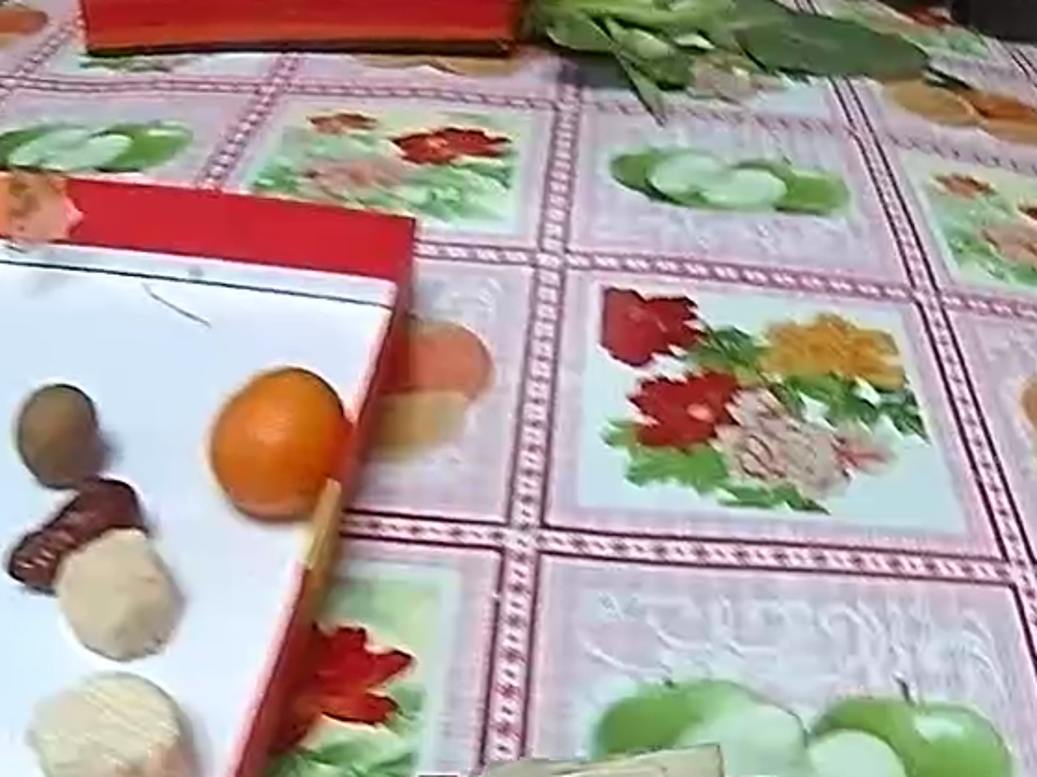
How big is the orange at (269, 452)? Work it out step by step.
True span ~ 3.3 cm
Edges: (234, 505), (319, 379)
Span in pixels = sqrt((319 - 234)**2 + (505 - 379)**2) = 152 px
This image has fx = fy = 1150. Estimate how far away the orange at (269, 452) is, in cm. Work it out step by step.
Distance from the camera = focal length * true span / span in pixels = 1150 * 3.3 / 152 = 25.0 cm
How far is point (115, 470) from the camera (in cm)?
25.7
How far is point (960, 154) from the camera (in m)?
0.447
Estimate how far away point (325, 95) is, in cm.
43.1
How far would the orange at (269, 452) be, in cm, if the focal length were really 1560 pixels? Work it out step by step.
Distance from the camera = focal length * true span / span in pixels = 1560 * 3.3 / 152 = 33.9 cm
